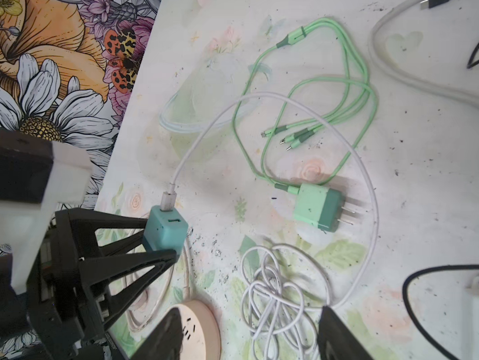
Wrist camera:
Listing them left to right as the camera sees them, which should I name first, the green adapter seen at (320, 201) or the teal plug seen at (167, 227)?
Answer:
the teal plug
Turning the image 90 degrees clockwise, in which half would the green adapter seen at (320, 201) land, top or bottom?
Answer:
bottom
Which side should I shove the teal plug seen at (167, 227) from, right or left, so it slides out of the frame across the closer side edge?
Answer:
right
